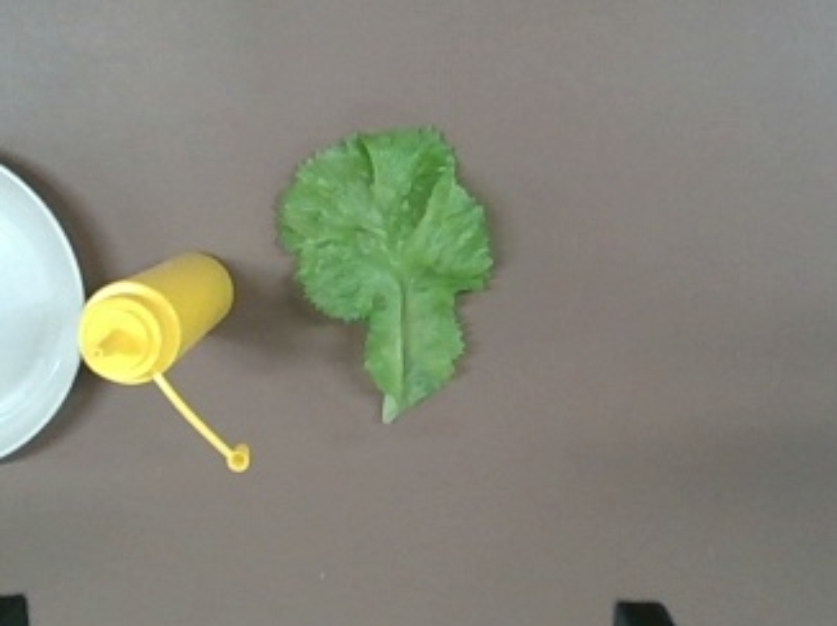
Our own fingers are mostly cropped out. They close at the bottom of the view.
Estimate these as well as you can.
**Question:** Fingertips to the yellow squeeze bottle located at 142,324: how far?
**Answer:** The fingertips are 299 mm from the yellow squeeze bottle located at 142,324.

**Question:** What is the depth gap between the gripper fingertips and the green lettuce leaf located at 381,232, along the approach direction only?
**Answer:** The green lettuce leaf located at 381,232: 409 mm.

